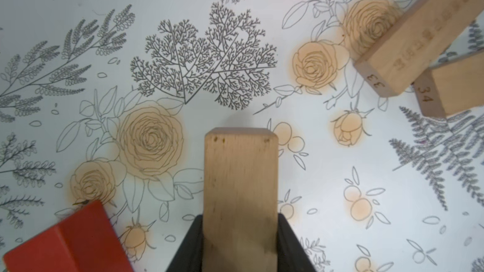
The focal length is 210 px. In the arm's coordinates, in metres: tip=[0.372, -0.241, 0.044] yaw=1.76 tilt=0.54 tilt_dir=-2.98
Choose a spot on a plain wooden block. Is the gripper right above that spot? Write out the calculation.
Plain wooden block: at (240, 151)
Going straight down, the gripper lands at: (236, 223)
Offset right in the picture ≈ 0.002 m
Offset up in the picture ≈ 0.032 m
Picture right, in the arm's axes = (cos(yaw), sin(yaw)) = (cos(1.76), sin(1.76)) = (-0.188, 0.982)
Picture up, in the arm's axes = (-sin(yaw), cos(yaw)) = (-0.982, -0.188)
Move = offset right × picture right + offset up × picture up = 0.002 × (-0.188, 0.982) + 0.032 × (-0.982, -0.188) = (-0.032, -0.004) m
New position = tip + move = (0.372, -0.241) + (-0.032, -0.004) = (0.340, -0.245) m
Length of the move = √((-0.032)² + (-0.004)²) = 0.032 m
Lined up (within 0.02 m)? 0.032 ≥ 0.02, so no
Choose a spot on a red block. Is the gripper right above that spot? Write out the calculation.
Red block: at (75, 260)
Going straight down, the gripper lands at: (236, 223)
Offset right in the picture ≈ -0.073 m
Offset up in the picture ≈ -0.016 m
Picture right, in the arm's axes = (cos(yaw), sin(yaw)) = (cos(1.76), sin(1.76)) = (-0.188, 0.982)
Picture up, in the arm's axes = (-sin(yaw), cos(yaw)) = (-0.982, -0.188)
Move = offset right × picture right + offset up × picture up = -0.073 × (-0.188, 0.982) + (-0.016) × (-0.982, -0.188) = (0.029, -0.069) m
New position = tip + move = (0.372, -0.241) + (0.029, -0.069) = (0.401, -0.310) m
Length of the move = √(0.029² + (-0.069)²) = 0.075 m
Lined up (within 0.02 m)? 0.075 ≥ 0.02, so no
